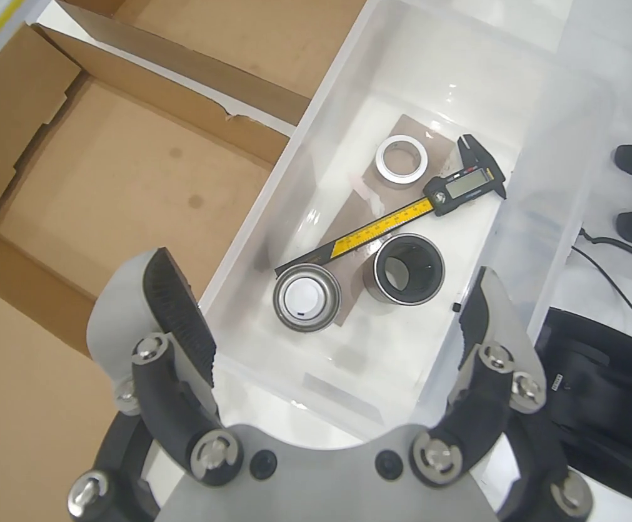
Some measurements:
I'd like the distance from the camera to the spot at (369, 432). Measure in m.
roughly 0.178 metres
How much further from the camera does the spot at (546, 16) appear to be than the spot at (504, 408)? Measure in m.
roughly 0.233 metres
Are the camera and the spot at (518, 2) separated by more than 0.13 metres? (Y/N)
Y
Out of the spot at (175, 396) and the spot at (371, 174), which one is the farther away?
the spot at (371, 174)
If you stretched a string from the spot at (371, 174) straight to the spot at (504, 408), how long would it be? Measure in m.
roughly 0.251 metres
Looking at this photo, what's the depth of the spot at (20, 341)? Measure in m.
roughly 0.226 metres
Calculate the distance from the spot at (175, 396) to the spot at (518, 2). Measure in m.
roughly 0.489 metres
